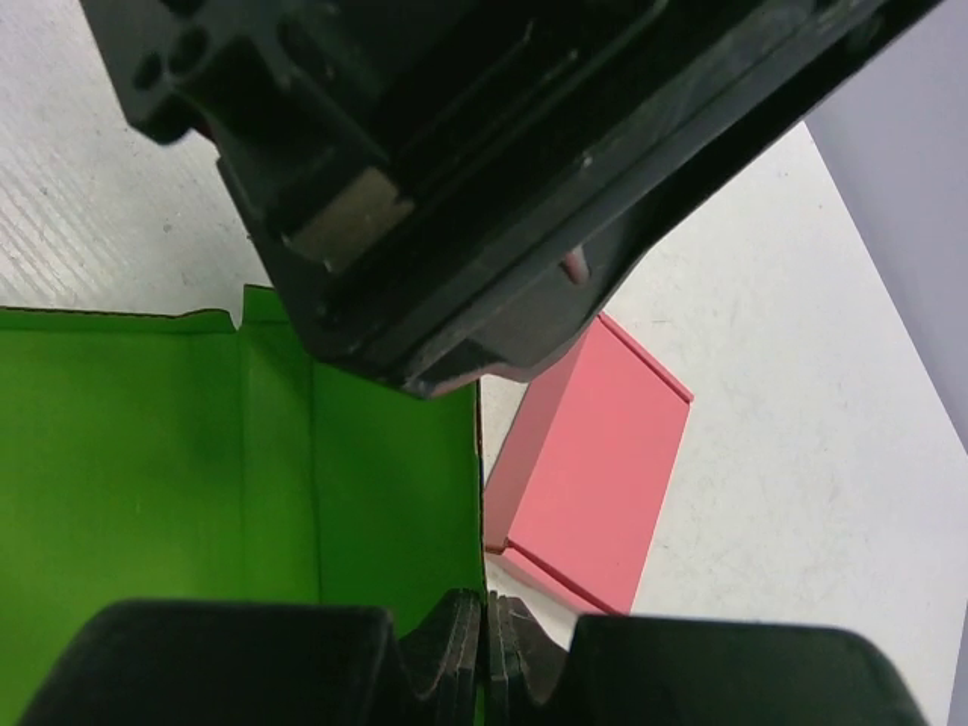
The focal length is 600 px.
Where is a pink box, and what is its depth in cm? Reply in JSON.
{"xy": [580, 477], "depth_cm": 26.3}
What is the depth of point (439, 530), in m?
0.158
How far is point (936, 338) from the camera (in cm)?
59.1
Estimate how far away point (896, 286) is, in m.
0.575
